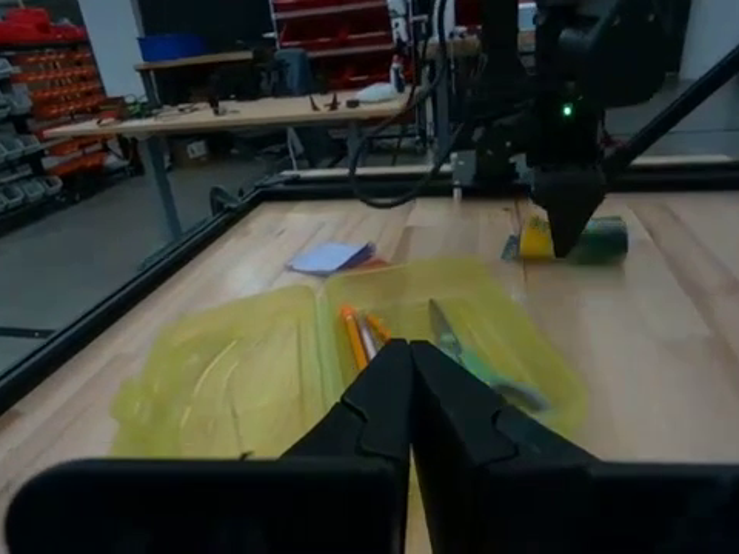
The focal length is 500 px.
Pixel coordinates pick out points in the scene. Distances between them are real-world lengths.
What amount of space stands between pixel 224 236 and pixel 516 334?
459mm

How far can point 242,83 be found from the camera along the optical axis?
3557 mm

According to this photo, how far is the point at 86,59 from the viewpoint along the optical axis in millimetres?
4632

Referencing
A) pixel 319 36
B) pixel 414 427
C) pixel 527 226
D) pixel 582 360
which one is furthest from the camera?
pixel 319 36

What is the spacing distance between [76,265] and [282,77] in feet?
6.172

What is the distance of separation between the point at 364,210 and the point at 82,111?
497.6 centimetres

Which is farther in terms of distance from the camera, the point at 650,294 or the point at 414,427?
the point at 650,294

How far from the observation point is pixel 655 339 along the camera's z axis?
0.377m

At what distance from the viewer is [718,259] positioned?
483 millimetres

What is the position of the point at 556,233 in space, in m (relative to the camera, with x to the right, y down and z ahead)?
(0.176, -0.041, 0.469)

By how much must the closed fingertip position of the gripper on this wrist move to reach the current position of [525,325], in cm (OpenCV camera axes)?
(10.0, 1.4, 24.2)

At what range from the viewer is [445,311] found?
440 millimetres

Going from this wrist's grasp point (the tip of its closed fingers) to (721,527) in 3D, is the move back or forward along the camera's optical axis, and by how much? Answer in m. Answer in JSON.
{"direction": "back", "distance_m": 0.073}

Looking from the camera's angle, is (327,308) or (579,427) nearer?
(579,427)

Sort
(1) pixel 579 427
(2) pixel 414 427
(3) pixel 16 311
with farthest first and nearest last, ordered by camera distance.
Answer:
(3) pixel 16 311 → (1) pixel 579 427 → (2) pixel 414 427

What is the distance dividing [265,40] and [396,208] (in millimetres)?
4388

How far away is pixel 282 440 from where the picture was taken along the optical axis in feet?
1.030

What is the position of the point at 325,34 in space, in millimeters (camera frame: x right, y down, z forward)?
(-369, -2040, 4189)

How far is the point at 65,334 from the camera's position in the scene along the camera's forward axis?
444 millimetres

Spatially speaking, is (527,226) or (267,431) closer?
(267,431)

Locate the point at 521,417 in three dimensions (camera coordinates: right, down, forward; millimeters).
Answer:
(21, 20, 70)

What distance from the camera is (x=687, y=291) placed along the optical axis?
0.435m

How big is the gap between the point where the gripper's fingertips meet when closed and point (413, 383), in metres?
0.026

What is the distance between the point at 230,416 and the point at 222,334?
4.24 inches

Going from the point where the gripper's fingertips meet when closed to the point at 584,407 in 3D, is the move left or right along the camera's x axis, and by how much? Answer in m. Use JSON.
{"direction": "right", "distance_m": 0.128}

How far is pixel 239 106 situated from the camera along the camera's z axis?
273.5 cm

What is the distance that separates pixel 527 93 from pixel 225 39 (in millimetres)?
4672
